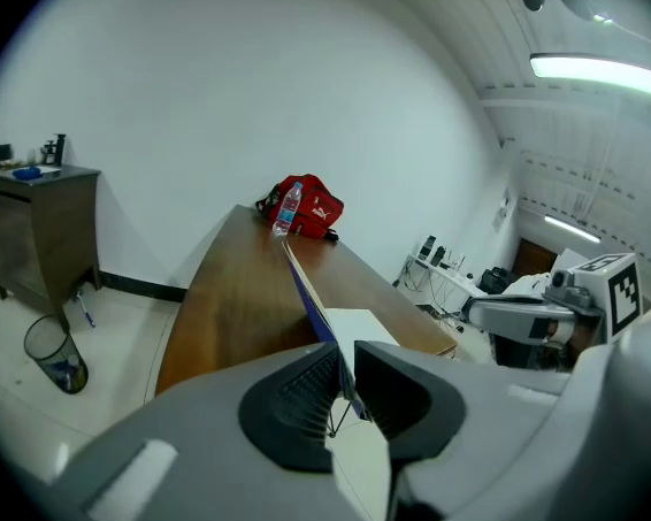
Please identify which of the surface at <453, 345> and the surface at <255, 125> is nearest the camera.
It's the surface at <453, 345>.
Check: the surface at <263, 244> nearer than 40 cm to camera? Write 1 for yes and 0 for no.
0
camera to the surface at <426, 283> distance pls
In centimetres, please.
The depth is 169.5 cm.
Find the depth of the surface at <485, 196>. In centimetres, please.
It's about 168.4 cm away.
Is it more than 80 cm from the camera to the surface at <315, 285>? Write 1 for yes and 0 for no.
0
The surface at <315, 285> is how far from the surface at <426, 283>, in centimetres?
Around 170.1 cm.
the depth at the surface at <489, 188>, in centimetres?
That's 164.8 cm.
